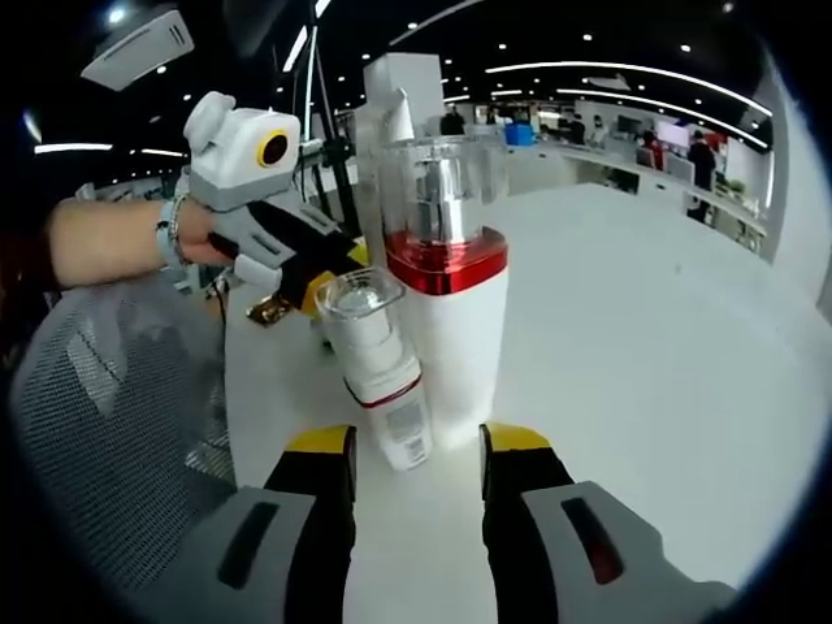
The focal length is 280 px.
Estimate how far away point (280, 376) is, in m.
0.221
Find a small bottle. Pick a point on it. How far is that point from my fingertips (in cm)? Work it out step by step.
Where the fingertips would meet: pixel (441, 418), depth ~ 12.8 cm
Small bottle: pixel (356, 302), depth ~ 8.7 cm
Forward = object depth - fingertip depth = 8.7 - 12.8 = -4.1 cm
Right of the fingertips ~ -3.1 cm
Down from the fingertips ~ -5.7 cm
Straight-line distance = sqrt(forward**2 + right**2 + down**2) = sqrt((-4.1)**2 + (-3.1)**2 + (-5.7)**2) = 7.7 cm
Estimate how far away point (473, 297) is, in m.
0.089
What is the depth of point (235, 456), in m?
0.151
